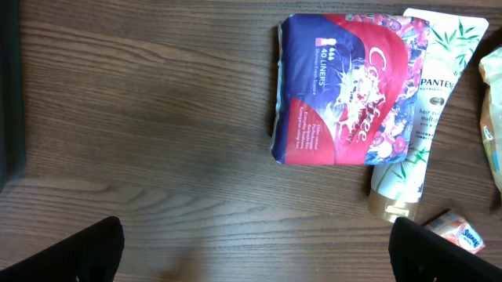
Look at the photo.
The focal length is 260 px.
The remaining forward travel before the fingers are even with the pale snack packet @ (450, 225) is 16 cm.
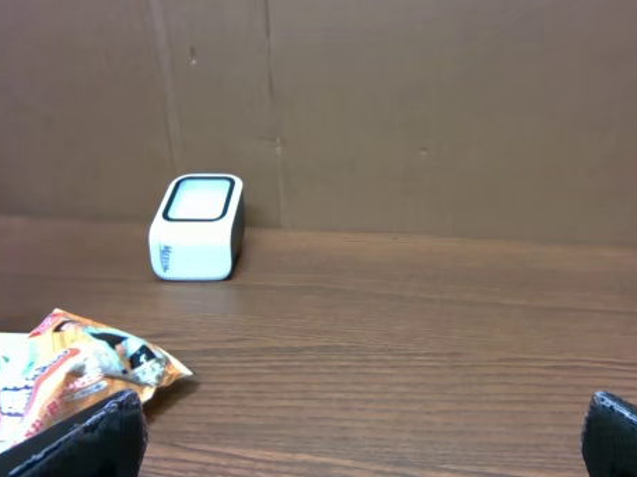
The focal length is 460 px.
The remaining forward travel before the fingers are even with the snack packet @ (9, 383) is 16 cm.
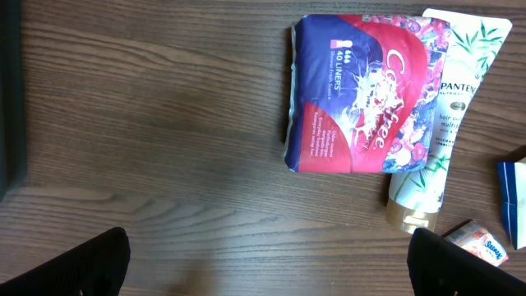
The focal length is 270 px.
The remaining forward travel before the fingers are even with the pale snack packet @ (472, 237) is 16 cm.
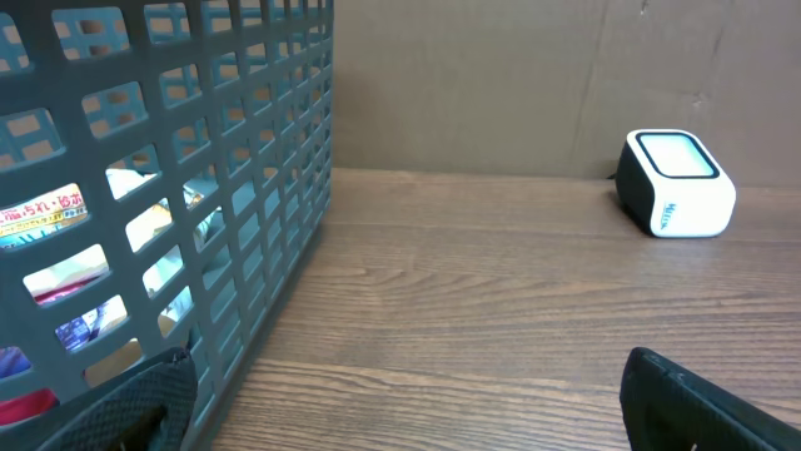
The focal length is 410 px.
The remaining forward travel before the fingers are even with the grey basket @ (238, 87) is 14 cm.
